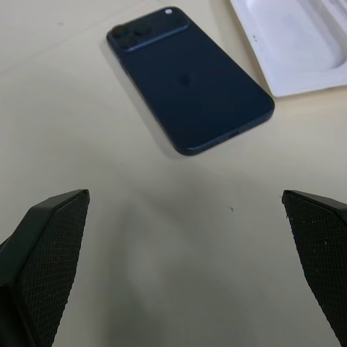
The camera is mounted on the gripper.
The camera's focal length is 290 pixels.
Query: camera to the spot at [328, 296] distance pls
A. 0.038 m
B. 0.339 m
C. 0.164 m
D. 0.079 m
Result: D.
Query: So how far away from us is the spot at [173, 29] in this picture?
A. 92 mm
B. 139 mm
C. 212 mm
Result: C.
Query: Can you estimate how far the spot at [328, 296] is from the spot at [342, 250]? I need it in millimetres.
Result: 15 mm
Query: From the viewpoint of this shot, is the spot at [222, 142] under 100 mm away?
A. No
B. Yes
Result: A.
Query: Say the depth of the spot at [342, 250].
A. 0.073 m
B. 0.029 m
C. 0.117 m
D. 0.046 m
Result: A.
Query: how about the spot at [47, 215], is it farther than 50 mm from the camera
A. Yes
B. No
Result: A.
